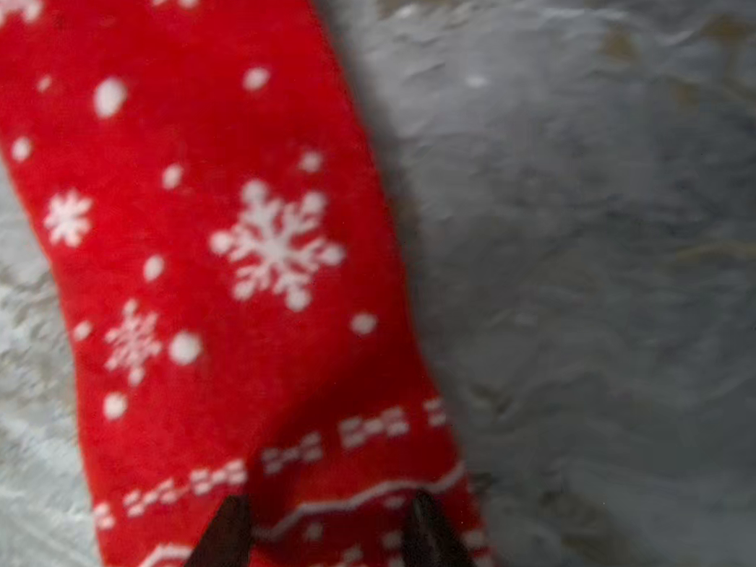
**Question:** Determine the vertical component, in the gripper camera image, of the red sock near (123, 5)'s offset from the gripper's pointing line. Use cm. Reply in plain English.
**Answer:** That's 8.5 centimeters up, gripper frame.

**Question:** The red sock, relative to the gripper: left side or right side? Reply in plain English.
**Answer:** left

